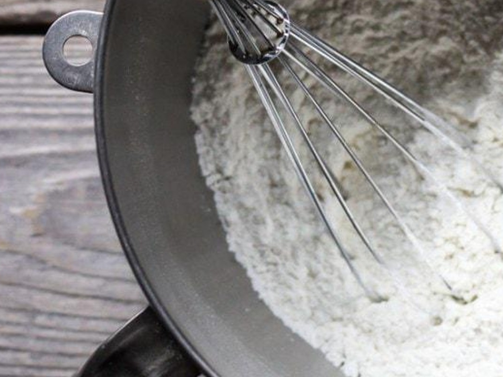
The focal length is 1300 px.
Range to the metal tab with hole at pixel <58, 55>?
503 mm.

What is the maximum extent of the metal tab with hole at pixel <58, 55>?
30 mm.

